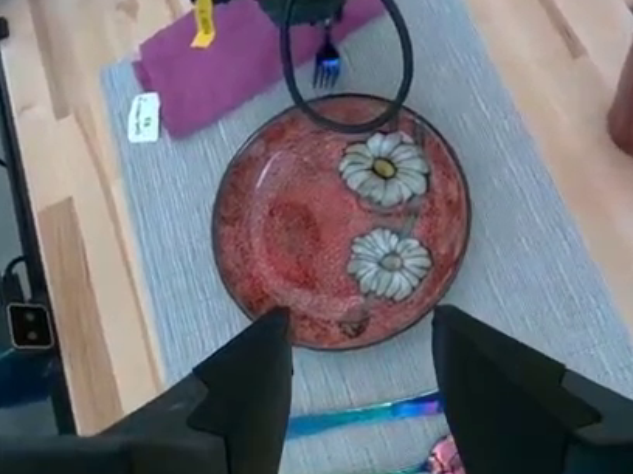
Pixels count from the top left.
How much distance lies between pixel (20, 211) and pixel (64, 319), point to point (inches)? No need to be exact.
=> about 5 in
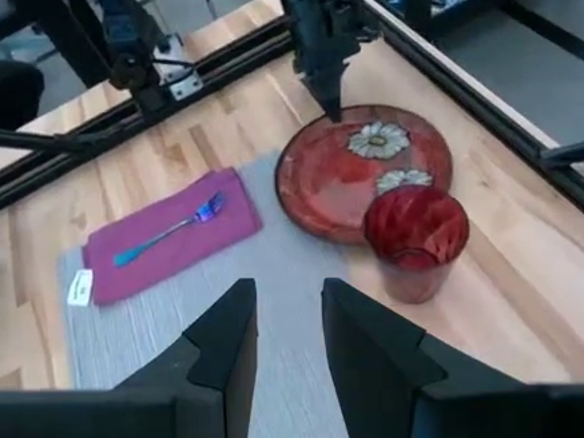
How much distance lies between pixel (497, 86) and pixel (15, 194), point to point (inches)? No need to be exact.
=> about 65 in
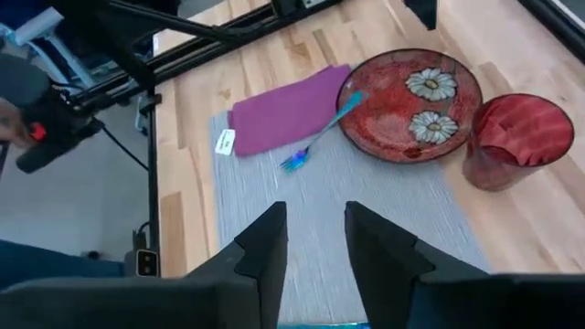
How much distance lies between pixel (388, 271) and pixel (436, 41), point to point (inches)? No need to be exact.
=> about 22 in
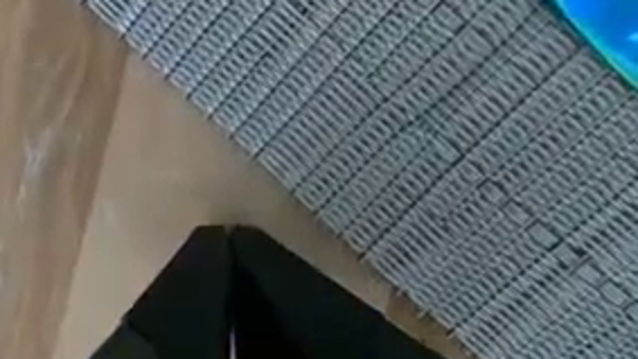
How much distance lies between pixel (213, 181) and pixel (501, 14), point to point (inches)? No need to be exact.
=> about 2 in
